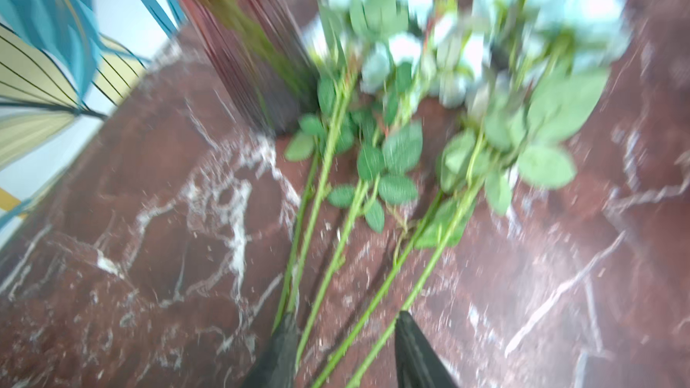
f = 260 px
Query: Judging by the camera image, is 'the gripper is not to the left of the blooms' true or false?
Result: false
Query: After the blooms and the vase trade places, the blooms ends up on which side of where it started in the image, left or right?
Result: left
